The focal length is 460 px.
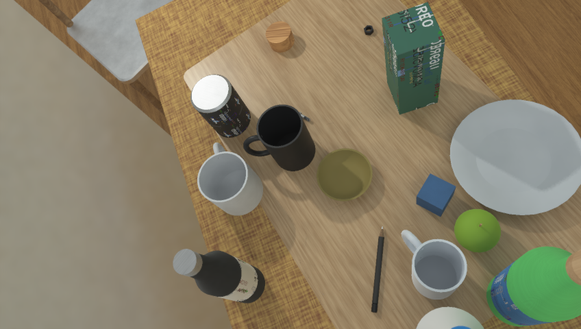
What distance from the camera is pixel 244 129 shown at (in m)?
0.843

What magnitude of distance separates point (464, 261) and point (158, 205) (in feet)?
2.509

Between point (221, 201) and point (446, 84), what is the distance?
0.431 m

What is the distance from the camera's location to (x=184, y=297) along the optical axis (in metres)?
1.021

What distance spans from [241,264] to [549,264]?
1.261 ft

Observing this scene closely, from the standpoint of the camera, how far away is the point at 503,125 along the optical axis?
732 mm

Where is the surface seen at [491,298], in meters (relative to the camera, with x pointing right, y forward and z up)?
(0.273, 0.619, -0.182)

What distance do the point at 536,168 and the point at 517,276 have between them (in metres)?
0.280

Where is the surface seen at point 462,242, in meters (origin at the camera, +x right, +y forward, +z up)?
(0.246, 0.654, -0.112)

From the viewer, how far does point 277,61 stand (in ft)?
2.916

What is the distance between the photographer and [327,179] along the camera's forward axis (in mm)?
771

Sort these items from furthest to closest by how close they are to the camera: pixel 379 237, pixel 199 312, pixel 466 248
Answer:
pixel 199 312
pixel 379 237
pixel 466 248

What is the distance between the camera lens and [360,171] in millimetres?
764

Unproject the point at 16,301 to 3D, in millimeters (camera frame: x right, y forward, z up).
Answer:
(-334, 555, -167)

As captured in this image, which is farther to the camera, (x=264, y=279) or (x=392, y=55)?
(x=264, y=279)

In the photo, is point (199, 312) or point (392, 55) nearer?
point (392, 55)

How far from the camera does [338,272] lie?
717 millimetres

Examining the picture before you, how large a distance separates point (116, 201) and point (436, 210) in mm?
615

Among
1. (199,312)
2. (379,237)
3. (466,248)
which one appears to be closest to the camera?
(466,248)

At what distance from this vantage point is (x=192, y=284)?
1.093 metres

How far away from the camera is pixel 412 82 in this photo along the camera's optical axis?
2.292ft

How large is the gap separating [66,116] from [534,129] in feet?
2.733

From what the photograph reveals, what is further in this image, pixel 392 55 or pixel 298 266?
pixel 298 266
